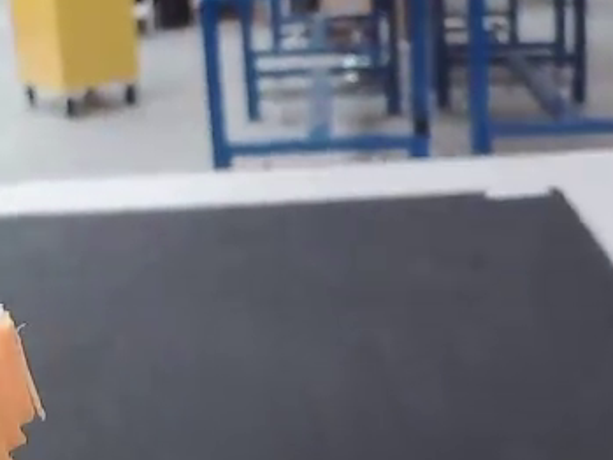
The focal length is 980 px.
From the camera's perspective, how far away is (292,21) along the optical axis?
18.243ft

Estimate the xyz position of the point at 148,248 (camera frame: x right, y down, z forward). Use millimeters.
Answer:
(-151, 18, 916)

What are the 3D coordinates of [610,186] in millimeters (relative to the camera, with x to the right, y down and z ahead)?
(338, -47, 1042)

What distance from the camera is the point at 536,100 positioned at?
477.3cm

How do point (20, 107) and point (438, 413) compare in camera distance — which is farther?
point (20, 107)

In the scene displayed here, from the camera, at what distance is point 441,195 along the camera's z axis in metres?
1.017

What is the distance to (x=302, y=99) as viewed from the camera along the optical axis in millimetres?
5148

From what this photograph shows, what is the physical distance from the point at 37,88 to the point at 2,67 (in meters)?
1.415

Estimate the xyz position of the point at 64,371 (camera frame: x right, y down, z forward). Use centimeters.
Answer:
(-17.7, 10.4, 67.7)

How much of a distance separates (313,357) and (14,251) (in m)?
0.389

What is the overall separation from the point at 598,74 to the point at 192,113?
2436mm

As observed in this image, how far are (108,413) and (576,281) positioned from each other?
0.399 metres

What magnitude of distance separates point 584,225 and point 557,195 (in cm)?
9.1

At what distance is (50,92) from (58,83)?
0.120 meters

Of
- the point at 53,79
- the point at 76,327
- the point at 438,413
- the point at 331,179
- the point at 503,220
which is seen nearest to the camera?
the point at 438,413

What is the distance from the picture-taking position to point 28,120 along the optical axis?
16.350 feet

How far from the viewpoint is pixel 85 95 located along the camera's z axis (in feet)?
17.984

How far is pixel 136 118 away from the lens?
489.9 centimetres

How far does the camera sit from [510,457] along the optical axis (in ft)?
1.780

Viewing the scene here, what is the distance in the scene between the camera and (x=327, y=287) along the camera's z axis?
805 millimetres

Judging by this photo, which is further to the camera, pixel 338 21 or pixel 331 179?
pixel 338 21

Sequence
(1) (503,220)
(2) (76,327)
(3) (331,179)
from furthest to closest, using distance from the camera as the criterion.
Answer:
(3) (331,179) → (1) (503,220) → (2) (76,327)

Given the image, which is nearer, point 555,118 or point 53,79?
point 555,118
